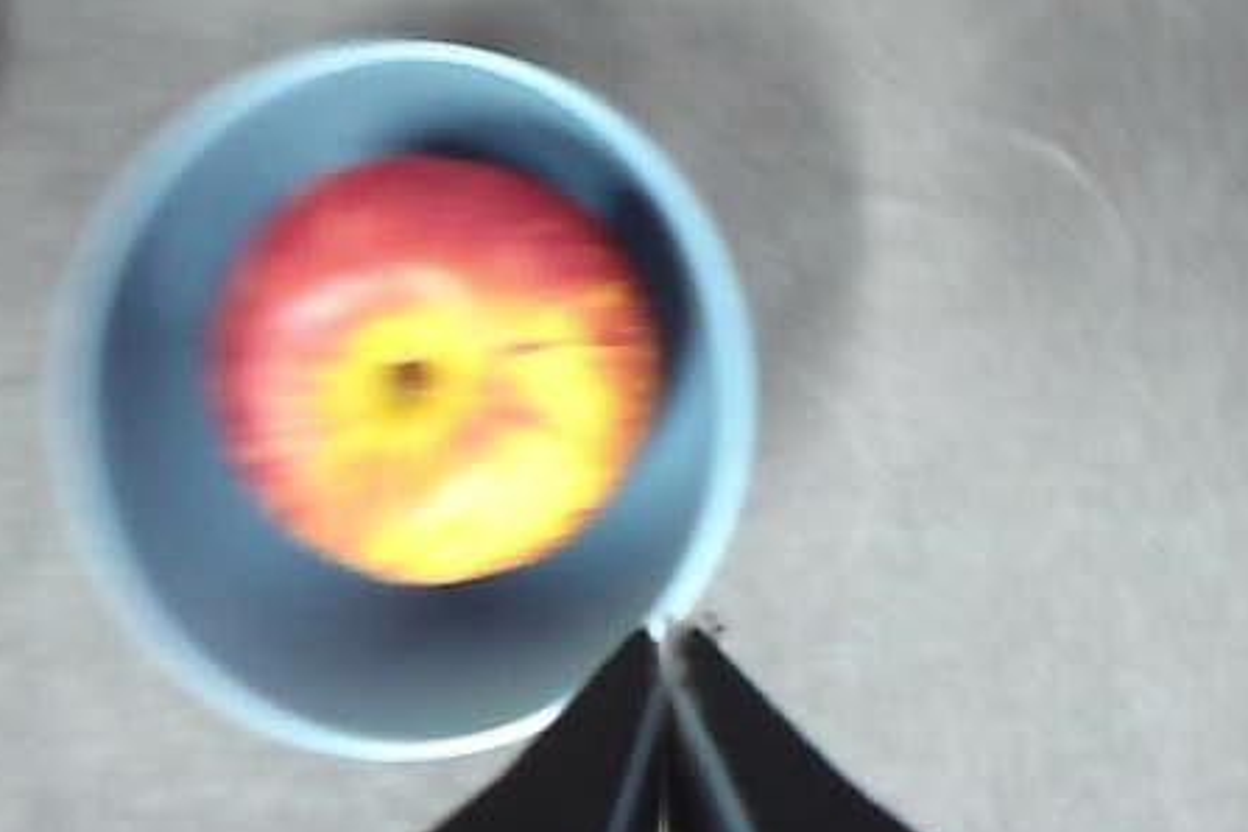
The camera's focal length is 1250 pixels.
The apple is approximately 7.8 cm in width.
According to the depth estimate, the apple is 20.7 cm from the camera.
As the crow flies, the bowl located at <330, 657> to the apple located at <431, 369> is 6.5 cm.
